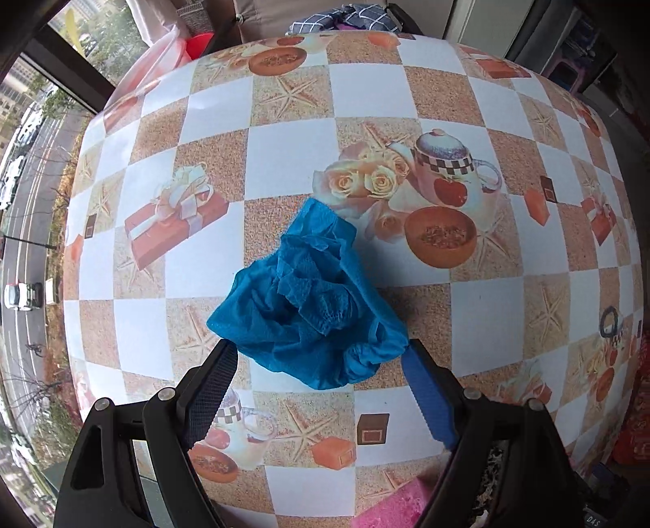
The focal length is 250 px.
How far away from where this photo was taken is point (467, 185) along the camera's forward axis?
14.6 cm

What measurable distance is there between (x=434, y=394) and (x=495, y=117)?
227 millimetres

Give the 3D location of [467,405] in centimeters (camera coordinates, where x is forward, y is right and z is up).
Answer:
(6.5, 5.0, -4.3)

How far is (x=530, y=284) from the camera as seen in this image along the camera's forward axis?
136mm

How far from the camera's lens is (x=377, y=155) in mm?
153

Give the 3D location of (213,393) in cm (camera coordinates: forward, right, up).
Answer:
(8.6, -4.2, -4.6)

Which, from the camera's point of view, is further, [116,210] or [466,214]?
[116,210]

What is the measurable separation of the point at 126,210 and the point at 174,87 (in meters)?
0.138

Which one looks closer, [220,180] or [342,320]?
[342,320]

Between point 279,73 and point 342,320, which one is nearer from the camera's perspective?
point 342,320

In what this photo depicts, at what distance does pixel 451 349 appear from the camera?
139 mm

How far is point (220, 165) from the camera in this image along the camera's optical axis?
0.528 ft

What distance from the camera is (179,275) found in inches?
6.22

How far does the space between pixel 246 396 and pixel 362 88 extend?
0.801ft

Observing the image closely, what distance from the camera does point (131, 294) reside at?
0.161m

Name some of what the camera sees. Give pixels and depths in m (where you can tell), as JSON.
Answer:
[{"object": "checked tablecloth", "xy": [284, 162], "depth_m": 0.157}, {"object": "crumpled blue cloth", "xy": [313, 308], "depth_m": 0.109}, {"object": "pink basin", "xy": [162, 44]}, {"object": "plaid cloth", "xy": [349, 18]}]

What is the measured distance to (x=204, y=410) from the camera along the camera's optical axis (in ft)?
0.247

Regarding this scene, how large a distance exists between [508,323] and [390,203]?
0.389 feet
